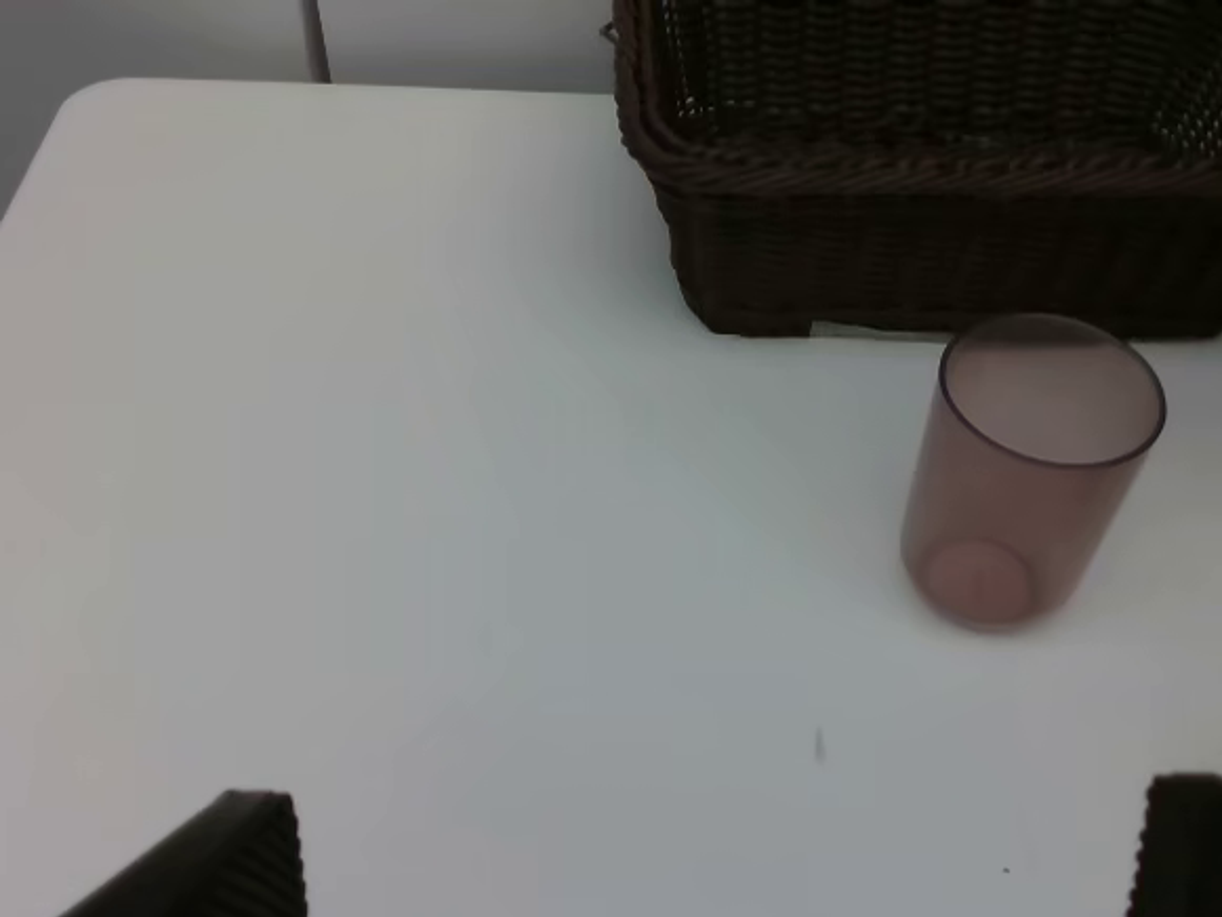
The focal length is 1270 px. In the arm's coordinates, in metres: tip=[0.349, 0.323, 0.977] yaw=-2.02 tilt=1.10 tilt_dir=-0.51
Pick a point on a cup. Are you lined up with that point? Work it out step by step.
Cup: at (1031, 474)
Spot straight below the gripper: below the picture
Offset right in the picture ≈ 0.120 m
Offset up in the picture ≈ 0.193 m
Picture right, in the arm's axes = (cos(yaw), sin(yaw)) = (cos(-2.02), sin(-2.02)) = (-0.434, -0.901)
Picture up, in the arm's axes = (-sin(yaw), cos(yaw)) = (0.901, -0.434)
Move = offset right × picture right + offset up × picture up = 0.120 × (-0.434, -0.901) + 0.193 × (0.901, -0.434) = (0.122, -0.192) m
Target = tip + move = (0.349, 0.323) + (0.122, -0.192) = (0.471, 0.131) m
Length of the move = √(0.122² + (-0.192)²) = 0.227 m
Lined up (within 0.02 m)? 0.227 ≥ 0.02, so no
